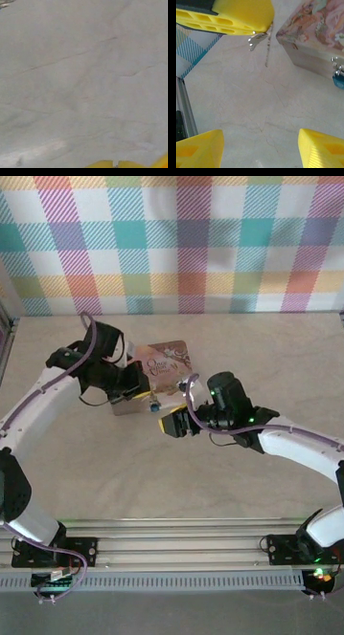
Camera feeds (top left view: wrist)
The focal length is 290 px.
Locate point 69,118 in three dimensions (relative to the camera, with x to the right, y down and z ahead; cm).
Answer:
(-1.5, 3.5, 31.2)

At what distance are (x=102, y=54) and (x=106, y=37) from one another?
0.75 inches

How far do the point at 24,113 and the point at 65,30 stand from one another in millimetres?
88

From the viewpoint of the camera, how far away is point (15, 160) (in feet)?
0.952

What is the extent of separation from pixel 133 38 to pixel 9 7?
145mm

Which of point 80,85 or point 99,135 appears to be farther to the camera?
point 99,135

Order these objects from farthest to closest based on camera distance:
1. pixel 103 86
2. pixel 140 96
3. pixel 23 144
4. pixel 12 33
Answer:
pixel 140 96
pixel 103 86
pixel 23 144
pixel 12 33

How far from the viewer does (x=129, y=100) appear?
35.1 centimetres

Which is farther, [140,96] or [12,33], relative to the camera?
[140,96]

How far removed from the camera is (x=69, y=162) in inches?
12.75

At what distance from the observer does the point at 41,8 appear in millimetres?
270

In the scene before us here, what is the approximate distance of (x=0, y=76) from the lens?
26.5cm

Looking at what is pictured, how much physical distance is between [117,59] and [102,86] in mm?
35

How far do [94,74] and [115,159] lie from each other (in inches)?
4.44

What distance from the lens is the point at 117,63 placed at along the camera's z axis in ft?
1.083

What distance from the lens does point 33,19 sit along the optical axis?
269 mm

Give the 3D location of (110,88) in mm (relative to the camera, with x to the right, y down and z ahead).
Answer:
(31, 5, 332)

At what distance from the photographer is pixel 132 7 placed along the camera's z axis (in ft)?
1.064

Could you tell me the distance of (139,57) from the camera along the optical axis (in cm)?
34.5

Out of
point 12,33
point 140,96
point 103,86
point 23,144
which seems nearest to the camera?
point 12,33

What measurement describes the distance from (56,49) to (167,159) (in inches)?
6.41

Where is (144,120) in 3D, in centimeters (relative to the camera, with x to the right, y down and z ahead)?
(7.8, 4.7, 37.3)
